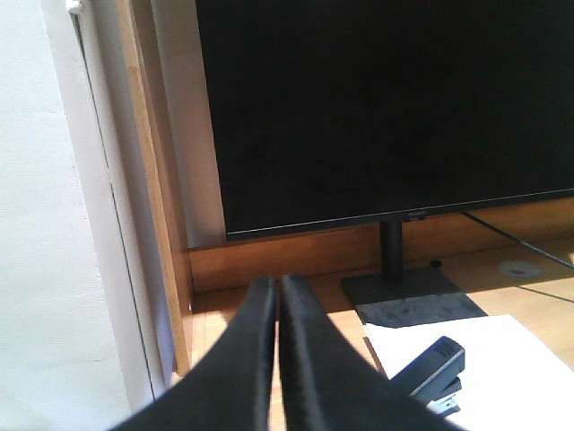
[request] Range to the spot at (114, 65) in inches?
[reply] Looks like 24.3 inches.
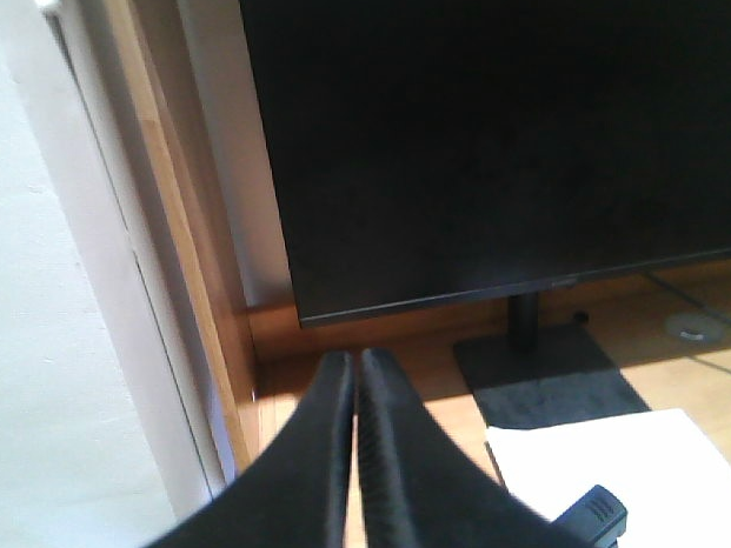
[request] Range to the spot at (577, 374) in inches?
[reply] Looks like 25.7 inches.
